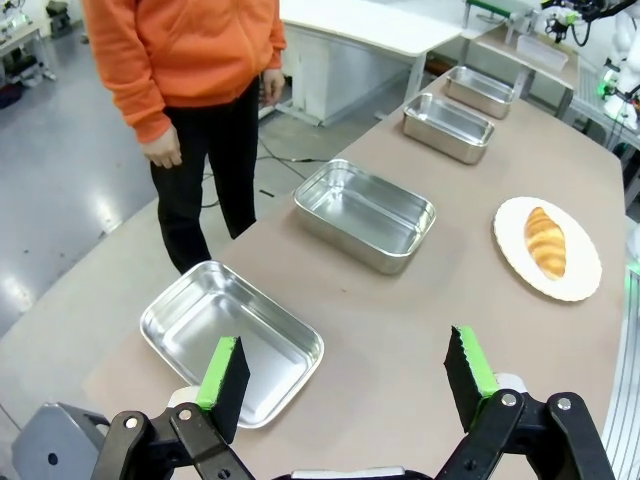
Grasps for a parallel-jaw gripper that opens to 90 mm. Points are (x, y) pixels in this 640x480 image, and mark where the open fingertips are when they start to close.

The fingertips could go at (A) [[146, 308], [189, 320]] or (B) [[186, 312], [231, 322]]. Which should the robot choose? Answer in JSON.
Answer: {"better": "A", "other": "too_narrow"}

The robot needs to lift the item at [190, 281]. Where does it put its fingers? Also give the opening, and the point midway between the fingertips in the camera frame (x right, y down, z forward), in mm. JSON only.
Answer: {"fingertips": [[184, 394], [203, 374]], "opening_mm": 31, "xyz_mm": [-132, 147, 348]}

